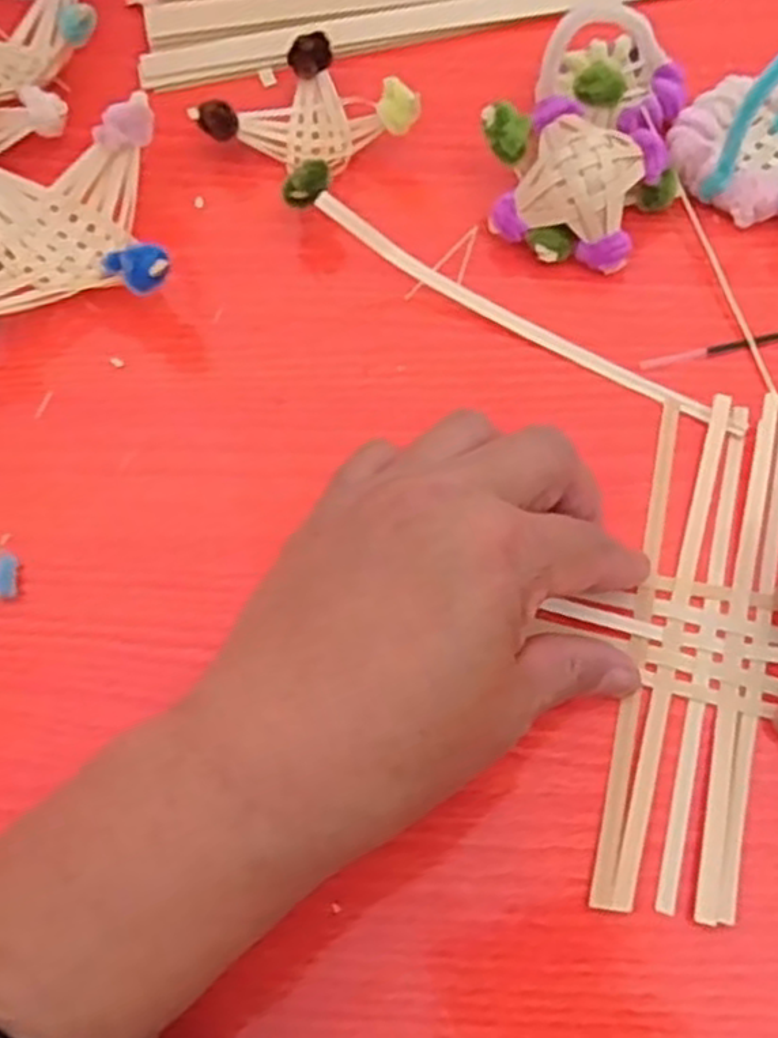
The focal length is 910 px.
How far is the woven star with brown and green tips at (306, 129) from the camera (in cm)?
36.1
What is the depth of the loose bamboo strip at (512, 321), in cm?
31.7
